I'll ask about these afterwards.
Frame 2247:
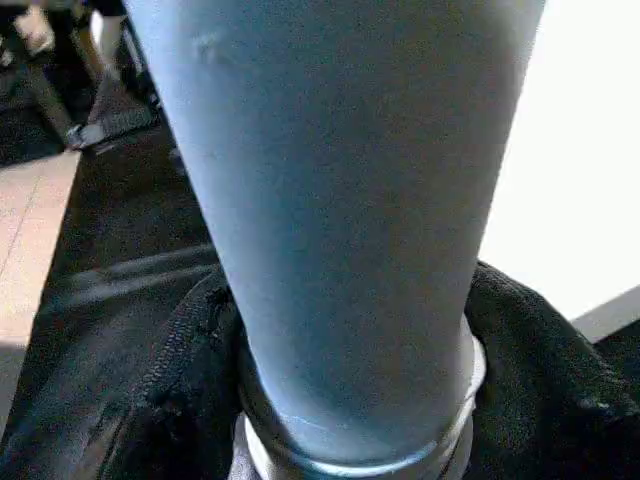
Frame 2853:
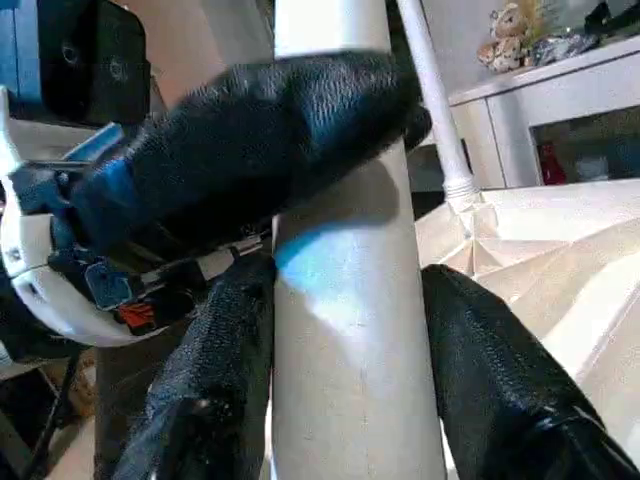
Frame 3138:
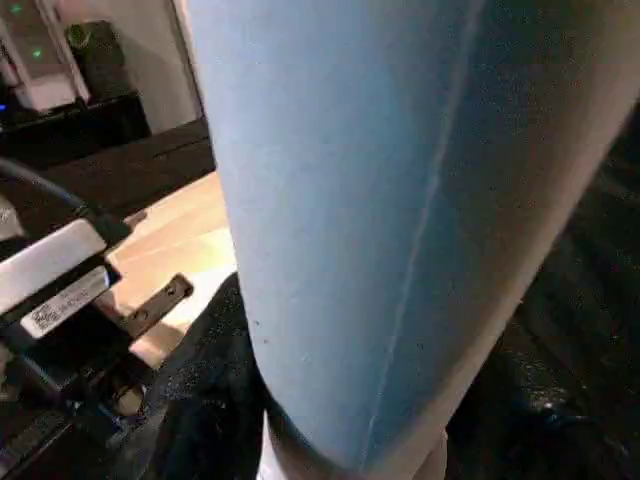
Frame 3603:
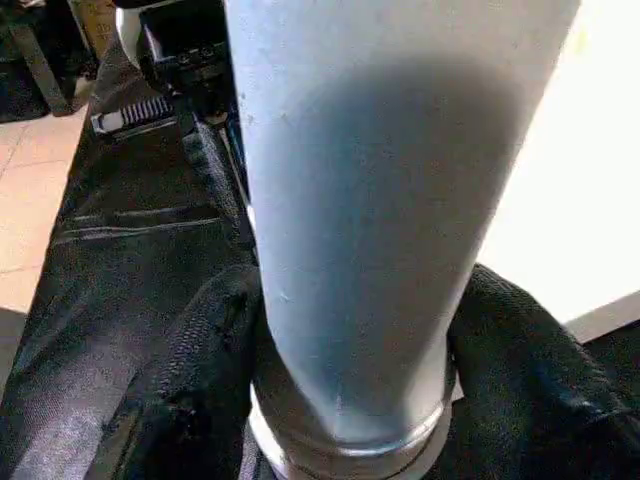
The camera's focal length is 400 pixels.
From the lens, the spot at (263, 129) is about 5.3 centimetres away.
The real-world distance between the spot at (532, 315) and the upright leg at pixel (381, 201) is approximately 4.3 centimetres.
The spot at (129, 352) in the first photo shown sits 16.3 centimetres from the camera.
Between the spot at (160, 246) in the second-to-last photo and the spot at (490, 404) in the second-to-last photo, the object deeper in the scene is the spot at (160, 246) in the second-to-last photo.
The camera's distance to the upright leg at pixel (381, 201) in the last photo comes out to 5.2 centimetres.
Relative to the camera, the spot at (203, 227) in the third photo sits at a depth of 40.6 centimetres.
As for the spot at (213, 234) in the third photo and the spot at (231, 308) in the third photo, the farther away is the spot at (213, 234) in the third photo.
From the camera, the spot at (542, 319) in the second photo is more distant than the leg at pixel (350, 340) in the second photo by 24.8 centimetres.
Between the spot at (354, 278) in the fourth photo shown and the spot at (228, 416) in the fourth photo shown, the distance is 3.5 centimetres.
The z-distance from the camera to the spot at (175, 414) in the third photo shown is 6.1 centimetres.
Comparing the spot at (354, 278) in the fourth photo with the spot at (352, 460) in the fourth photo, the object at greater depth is the spot at (352, 460) in the fourth photo.
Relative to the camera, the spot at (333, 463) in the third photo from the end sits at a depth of 7.8 centimetres.
